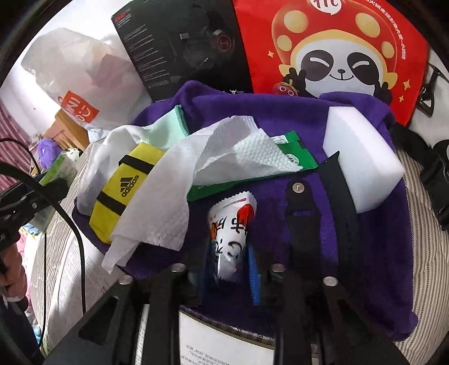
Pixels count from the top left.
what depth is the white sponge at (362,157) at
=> 8.9 cm
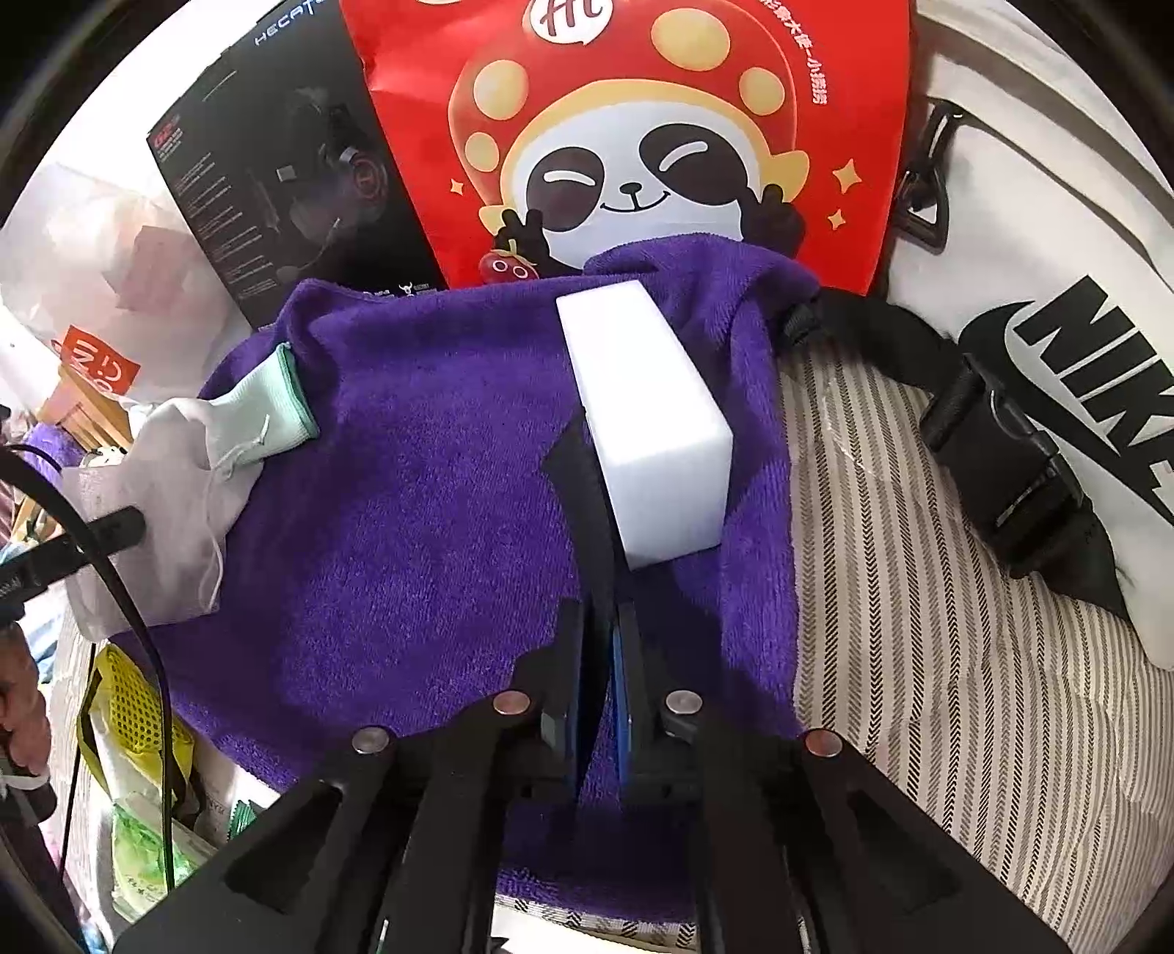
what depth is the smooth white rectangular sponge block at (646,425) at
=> 10.1 cm
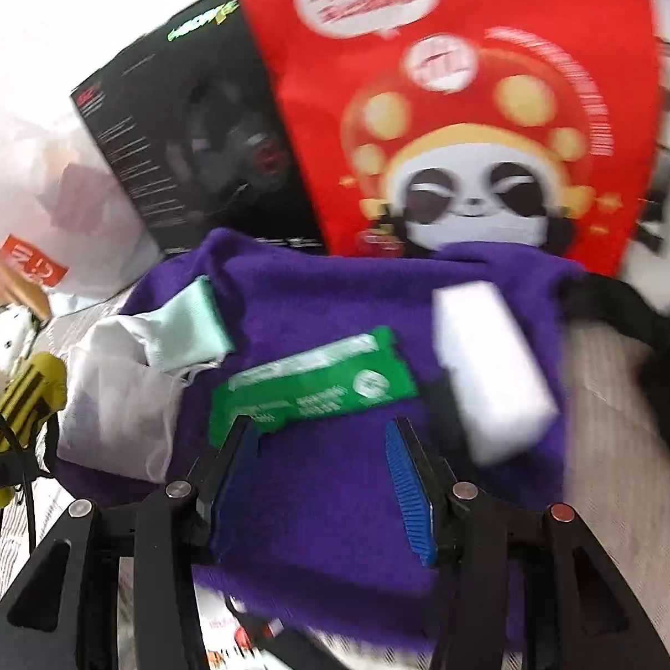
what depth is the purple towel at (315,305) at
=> 24.7 cm
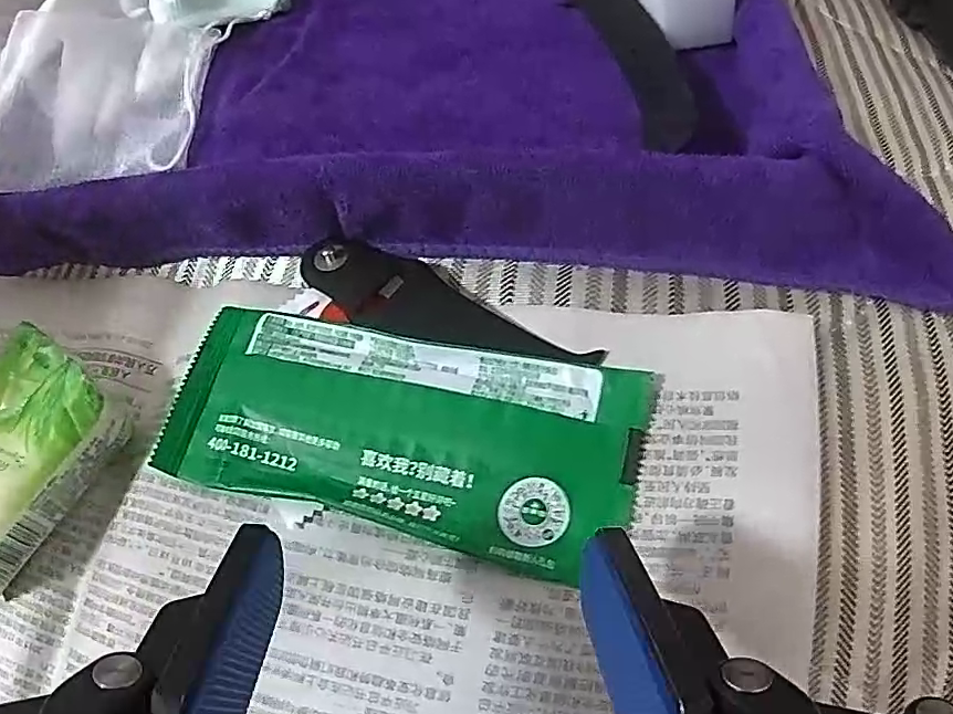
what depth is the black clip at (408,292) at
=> 19.3 cm
